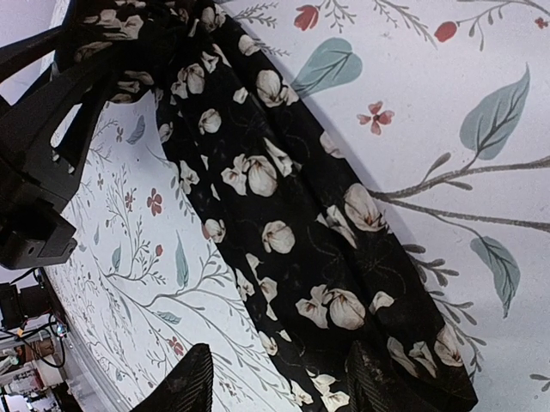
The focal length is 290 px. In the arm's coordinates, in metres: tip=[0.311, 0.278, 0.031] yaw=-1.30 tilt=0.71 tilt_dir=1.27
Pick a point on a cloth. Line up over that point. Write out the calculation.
Cloth: at (327, 281)
Going straight down, the gripper lands at: (301, 337)
Offset right in the picture ≈ 0.011 m
Offset up in the picture ≈ 0.026 m
Picture right, in the arm's axes = (cos(yaw), sin(yaw)) = (cos(-1.30), sin(-1.30)) = (0.267, -0.964)
Picture up, in the arm's axes = (-sin(yaw), cos(yaw)) = (0.964, 0.267)
Move = offset right × picture right + offset up × picture up = 0.011 × (0.267, -0.964) + 0.026 × (0.964, 0.267) = (0.028, -0.004) m
New position = tip + move = (0.311, 0.278) + (0.028, -0.004) = (0.339, 0.274) m
Length of the move = √(0.028² + (-0.004)²) = 0.028 m
Lined up before the move (within 0.02 m)? 0.028 ≥ 0.02, so no
